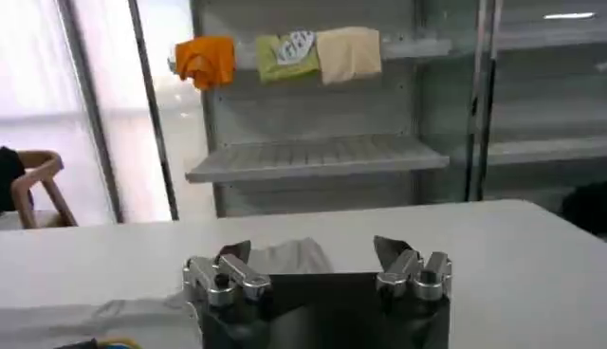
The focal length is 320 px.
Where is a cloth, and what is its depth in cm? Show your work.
Position in the image: (348, 45)
Opposite edges: (320, 58), (379, 48)
Size in pixels = sqrt((379 - 320)^2 + (58 - 48)^2) = 60 px
Actual size ≈ 18.8 cm
Distance from the camera = focal length * actual size / size in pixels = 320 * 18.8 / 60 = 100.3 cm
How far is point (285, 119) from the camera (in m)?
1.401
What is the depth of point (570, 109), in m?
1.355
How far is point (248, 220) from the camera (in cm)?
53.4
